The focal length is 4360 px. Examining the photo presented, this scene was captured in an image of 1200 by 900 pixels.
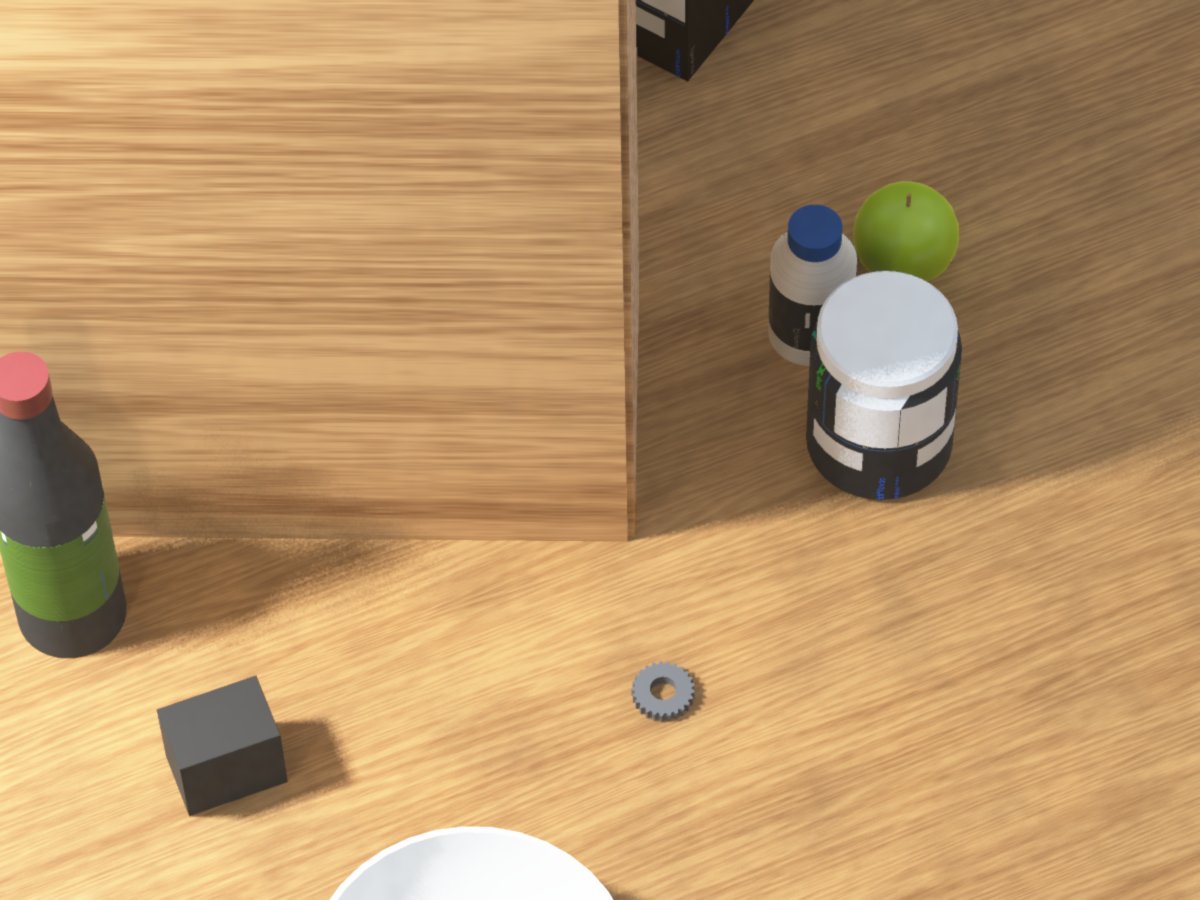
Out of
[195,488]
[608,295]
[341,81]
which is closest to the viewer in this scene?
[341,81]

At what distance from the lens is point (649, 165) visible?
8.340ft

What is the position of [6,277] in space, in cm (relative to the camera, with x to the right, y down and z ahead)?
(-30.0, -8.7, 220.1)

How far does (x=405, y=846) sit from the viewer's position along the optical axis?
7.360 ft

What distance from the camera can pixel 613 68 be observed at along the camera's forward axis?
204.7cm

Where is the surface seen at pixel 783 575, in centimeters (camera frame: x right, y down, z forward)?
(10.1, 6.9, 238.9)

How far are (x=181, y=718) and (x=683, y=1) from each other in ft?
1.745

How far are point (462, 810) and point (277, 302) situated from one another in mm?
298

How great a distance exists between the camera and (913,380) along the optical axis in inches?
91.33

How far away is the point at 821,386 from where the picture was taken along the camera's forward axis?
7.708ft

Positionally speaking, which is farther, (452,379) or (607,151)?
(452,379)

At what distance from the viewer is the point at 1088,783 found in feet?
7.600

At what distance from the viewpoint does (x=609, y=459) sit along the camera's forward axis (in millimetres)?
2332

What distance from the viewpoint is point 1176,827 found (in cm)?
230.1

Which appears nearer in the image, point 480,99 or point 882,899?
point 480,99

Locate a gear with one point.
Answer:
(667, 677)

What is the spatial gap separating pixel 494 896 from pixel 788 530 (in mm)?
283

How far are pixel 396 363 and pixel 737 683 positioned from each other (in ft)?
0.870
